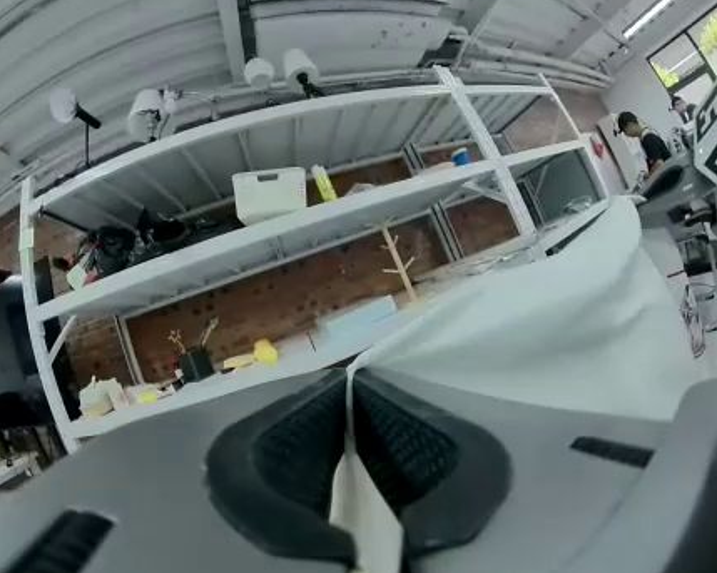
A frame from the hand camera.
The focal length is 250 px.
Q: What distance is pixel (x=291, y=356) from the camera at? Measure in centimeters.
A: 76.5 cm.
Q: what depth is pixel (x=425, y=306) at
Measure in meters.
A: 0.822 m.
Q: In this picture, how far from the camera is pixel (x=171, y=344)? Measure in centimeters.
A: 115.9 cm.
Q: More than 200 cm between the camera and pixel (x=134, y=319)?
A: No.
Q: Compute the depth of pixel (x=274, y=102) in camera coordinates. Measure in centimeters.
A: 135.5 cm.
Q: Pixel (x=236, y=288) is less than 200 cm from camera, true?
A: Yes.
